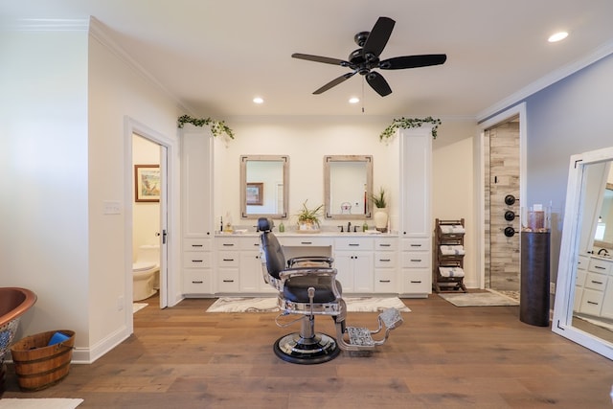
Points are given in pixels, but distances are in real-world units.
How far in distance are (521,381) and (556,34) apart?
2.78 m

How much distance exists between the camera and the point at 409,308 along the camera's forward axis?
11.0ft

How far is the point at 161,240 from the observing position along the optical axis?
11.0 feet

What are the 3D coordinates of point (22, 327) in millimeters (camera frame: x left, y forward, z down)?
(2209, 2102, 954)

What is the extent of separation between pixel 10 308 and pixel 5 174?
1.01 metres

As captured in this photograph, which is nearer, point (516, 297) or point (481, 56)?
point (481, 56)

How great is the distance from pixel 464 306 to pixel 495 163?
2299 millimetres

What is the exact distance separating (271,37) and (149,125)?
65.7 inches

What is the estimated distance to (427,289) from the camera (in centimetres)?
369

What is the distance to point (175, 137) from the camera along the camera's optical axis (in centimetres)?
356

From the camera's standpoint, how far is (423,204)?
374cm

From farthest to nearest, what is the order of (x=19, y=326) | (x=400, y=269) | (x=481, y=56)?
(x=400, y=269), (x=481, y=56), (x=19, y=326)

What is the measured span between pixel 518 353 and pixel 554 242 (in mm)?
1394

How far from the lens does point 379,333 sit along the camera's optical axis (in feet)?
8.75

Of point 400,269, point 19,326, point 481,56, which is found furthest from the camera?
point 400,269

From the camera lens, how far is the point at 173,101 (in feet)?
11.5

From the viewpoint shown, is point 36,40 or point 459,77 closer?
point 36,40

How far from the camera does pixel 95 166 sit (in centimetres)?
220

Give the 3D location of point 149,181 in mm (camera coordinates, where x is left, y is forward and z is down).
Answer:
(2470, 4262, -363)

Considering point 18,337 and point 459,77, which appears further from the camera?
point 459,77

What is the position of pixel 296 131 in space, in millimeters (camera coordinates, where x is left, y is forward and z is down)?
(159, 4266, -1149)

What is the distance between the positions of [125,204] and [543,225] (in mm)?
4277

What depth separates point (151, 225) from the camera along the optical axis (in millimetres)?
4250
